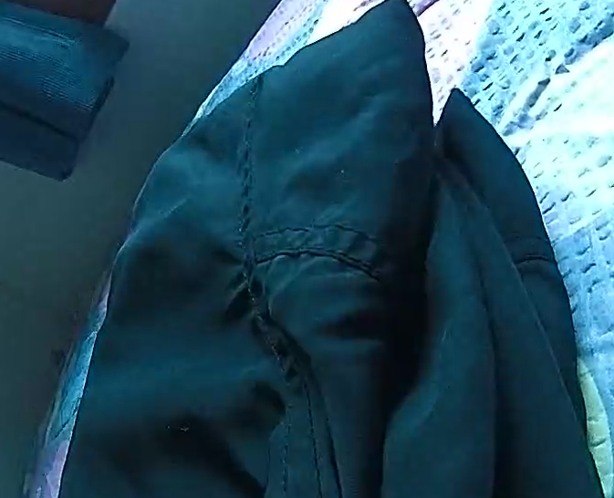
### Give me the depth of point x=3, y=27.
734 mm from the camera.

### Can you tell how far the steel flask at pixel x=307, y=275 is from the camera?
The camera can't see the steel flask from here.

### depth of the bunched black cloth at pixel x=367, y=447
95 mm from the camera.

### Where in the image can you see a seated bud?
I can't see the seated bud here.

